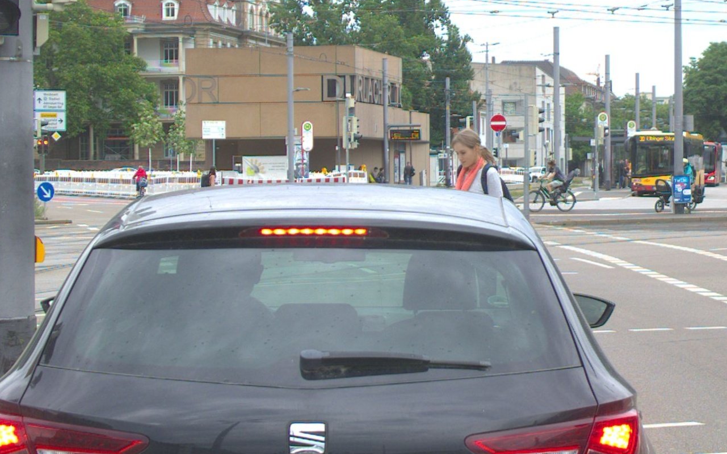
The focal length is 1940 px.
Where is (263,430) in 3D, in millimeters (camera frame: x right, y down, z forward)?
(-221, 444, 4281)

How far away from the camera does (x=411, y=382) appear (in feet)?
14.2

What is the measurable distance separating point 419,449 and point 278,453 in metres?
0.31

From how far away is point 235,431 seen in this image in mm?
4175

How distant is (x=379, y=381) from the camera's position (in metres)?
4.31

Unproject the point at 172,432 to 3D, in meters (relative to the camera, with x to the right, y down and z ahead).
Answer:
(-0.41, 0.44, 4.22)

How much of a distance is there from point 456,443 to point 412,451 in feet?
0.33

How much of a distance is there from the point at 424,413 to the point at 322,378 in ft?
0.78

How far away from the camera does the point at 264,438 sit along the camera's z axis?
163 inches

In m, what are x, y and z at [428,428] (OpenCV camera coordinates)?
(0.14, 0.43, 4.23)

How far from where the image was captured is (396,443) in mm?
4230

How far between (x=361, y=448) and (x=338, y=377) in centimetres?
16

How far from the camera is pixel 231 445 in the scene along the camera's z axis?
13.8 ft

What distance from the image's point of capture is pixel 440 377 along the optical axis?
14.4ft

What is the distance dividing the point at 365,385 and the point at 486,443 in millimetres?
292

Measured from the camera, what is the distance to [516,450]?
4244 mm

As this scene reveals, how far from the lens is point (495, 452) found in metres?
4.17

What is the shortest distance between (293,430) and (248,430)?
5.0 inches
